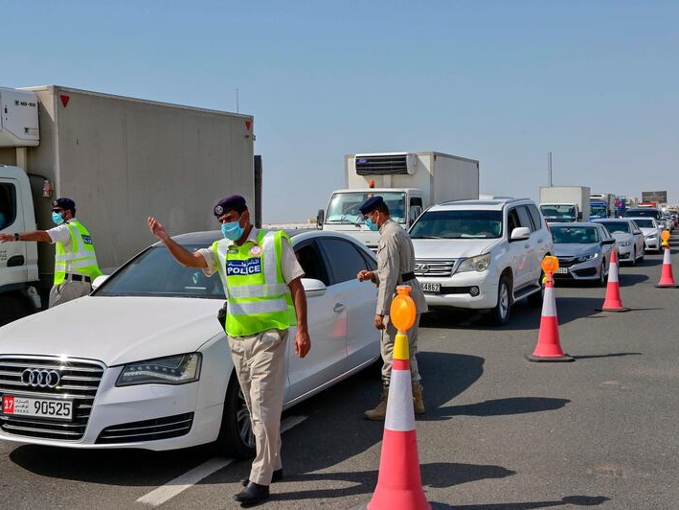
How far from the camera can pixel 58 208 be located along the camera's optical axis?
29.2ft

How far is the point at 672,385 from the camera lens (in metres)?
8.06

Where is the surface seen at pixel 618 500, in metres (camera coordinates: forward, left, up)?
(4.92, -1.66, -1.46)

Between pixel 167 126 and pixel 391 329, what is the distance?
20.1ft

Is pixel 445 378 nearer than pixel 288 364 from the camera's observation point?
No

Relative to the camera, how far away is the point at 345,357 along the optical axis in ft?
23.7

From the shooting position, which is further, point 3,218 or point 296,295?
point 3,218

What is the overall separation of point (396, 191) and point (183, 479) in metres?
13.1

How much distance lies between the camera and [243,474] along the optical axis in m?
5.42

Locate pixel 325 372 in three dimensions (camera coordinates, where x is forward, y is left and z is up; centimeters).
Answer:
(680, 12, -97)

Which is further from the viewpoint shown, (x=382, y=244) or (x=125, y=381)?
(x=382, y=244)

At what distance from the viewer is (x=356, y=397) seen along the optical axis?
767cm

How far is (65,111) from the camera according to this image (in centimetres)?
977

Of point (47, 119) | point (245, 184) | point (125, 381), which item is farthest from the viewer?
point (245, 184)

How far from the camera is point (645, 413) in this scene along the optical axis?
6985 millimetres

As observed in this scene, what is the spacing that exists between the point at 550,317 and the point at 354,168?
10729 mm

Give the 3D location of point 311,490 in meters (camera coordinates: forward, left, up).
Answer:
(5.13, 0.17, -1.46)

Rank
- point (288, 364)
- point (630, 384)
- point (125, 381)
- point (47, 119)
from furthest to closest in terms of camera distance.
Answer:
point (47, 119) → point (630, 384) → point (288, 364) → point (125, 381)

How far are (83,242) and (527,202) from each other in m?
8.61

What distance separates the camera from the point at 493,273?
11994 millimetres

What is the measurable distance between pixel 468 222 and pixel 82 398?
369 inches

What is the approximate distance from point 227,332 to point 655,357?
6.30 m

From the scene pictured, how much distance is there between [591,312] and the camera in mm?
13994
